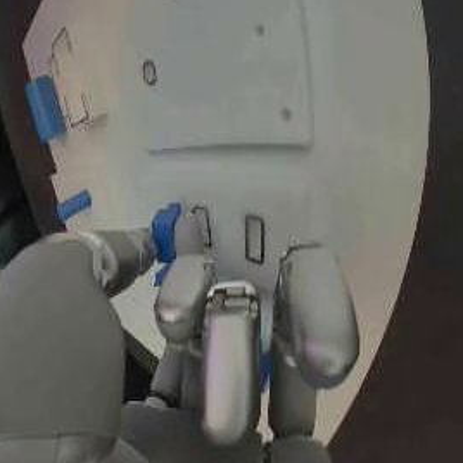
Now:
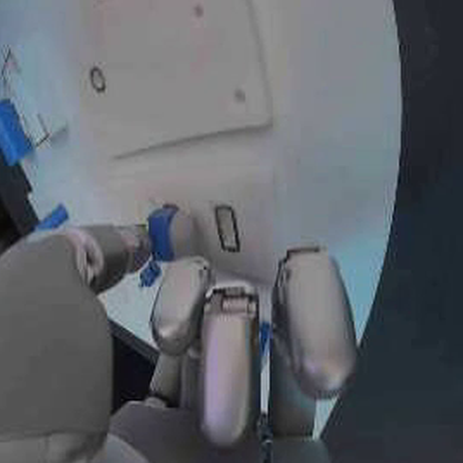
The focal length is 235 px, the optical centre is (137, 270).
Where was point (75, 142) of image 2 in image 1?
[113, 130]
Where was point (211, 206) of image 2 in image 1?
[242, 215]
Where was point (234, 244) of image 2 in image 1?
[258, 256]
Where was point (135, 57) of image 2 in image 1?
[192, 59]
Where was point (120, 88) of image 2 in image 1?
[171, 86]
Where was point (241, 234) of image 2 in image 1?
[267, 246]
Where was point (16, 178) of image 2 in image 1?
[42, 157]
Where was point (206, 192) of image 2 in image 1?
[239, 201]
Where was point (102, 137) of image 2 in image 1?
[144, 129]
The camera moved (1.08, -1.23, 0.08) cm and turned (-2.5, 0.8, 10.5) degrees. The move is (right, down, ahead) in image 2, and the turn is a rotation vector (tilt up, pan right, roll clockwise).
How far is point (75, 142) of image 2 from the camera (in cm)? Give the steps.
Same point in image 1: (113, 130)
Lens distortion: too large to triangulate
Depth by eye ≈ 17.9 cm
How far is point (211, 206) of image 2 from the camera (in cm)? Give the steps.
Same point in image 1: (242, 215)
Lens distortion: too large to triangulate
Depth by eye ≈ 11.8 cm
